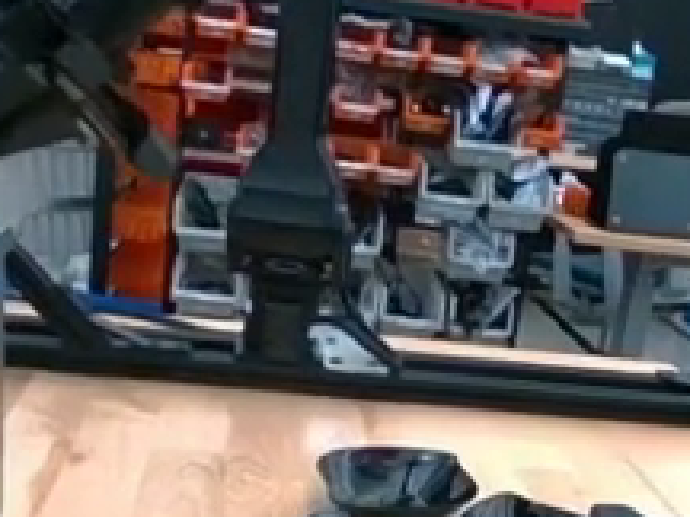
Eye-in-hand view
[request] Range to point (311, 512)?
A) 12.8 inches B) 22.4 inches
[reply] B
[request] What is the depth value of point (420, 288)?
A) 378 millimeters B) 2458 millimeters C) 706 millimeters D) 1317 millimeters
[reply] B
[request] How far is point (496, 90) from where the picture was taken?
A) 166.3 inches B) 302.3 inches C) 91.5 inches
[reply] C
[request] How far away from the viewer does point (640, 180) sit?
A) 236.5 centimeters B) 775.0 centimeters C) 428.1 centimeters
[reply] A
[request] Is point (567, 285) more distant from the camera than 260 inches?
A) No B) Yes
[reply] A
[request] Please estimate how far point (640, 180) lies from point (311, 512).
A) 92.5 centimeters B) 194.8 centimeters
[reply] B
